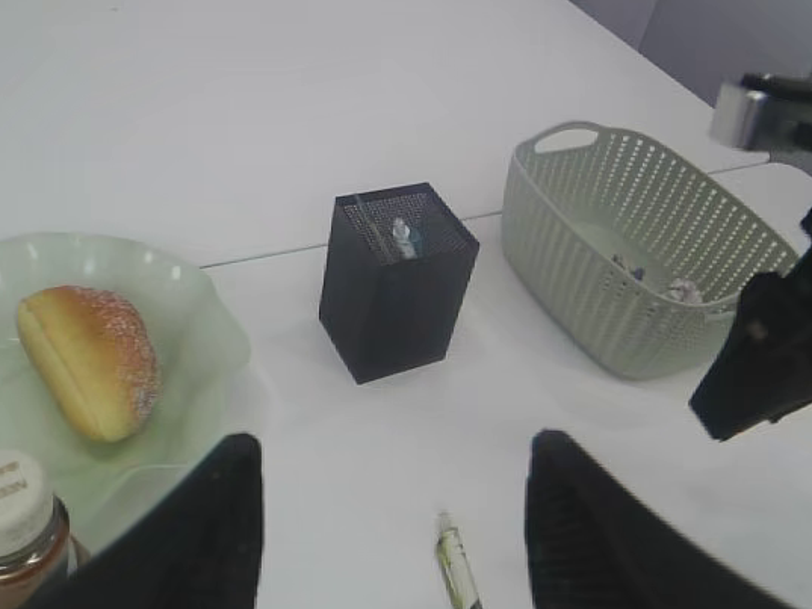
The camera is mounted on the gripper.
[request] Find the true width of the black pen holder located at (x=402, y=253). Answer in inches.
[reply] 3.7
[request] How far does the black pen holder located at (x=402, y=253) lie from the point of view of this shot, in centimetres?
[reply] 44.5
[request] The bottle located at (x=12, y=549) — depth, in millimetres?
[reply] 241
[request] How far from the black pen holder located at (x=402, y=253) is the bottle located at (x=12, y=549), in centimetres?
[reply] 26.4
